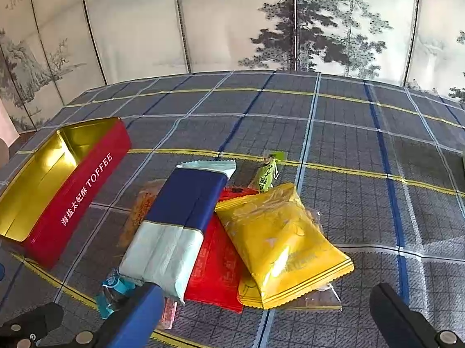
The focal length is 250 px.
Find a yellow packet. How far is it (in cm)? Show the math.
Position in the image: (285, 252)
Edges: (241, 258), (313, 223)
Span in pixels = √((313 - 241)² + (258 - 223)²) = 80 px
True span ≈ 5.7 cm
Distance = focal length · true span / span in pixels = 250 · 5.7 / 80 = 17.8 cm
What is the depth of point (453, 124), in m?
0.372
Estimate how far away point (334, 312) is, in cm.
17.5
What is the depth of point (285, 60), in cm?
88.2
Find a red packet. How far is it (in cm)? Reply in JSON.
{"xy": [214, 278], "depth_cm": 16.6}
